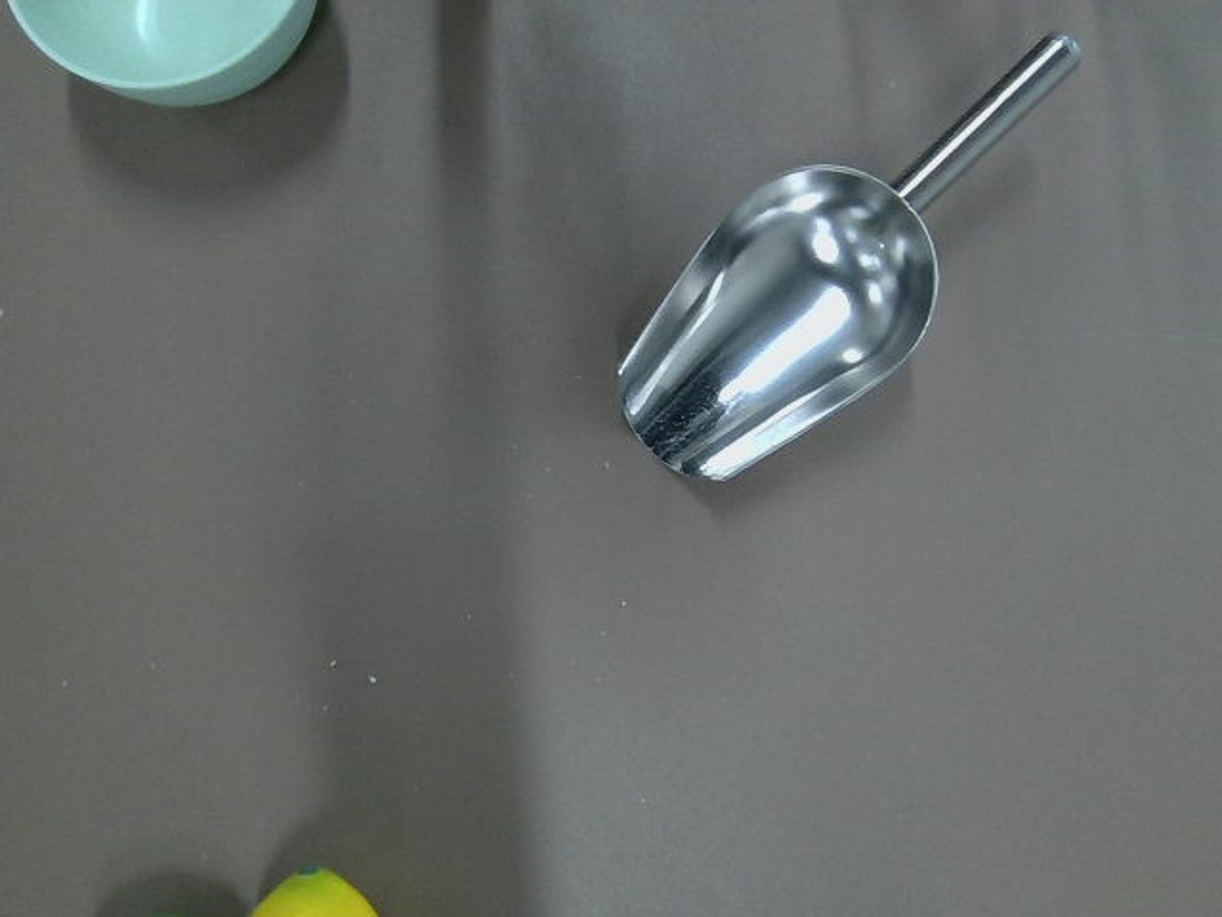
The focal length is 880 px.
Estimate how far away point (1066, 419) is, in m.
0.400
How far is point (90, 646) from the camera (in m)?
0.400
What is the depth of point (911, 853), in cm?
38.6
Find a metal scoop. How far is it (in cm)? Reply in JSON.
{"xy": [799, 306], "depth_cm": 38.2}
